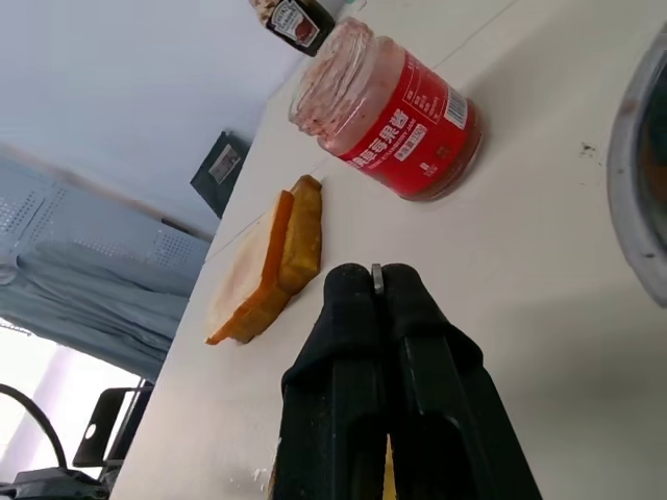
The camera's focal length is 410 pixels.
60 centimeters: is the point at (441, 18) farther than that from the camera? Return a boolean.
False
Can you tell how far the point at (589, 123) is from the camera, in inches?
Roughly 5.9 inches.
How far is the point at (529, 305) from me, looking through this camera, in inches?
Roughly 5.4 inches.
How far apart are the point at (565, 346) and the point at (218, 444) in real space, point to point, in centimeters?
Roughly 28.3 centimeters.
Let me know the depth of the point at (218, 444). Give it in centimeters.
Roughly 32.1 centimeters.
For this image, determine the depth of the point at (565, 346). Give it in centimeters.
Roughly 12.1 centimeters.
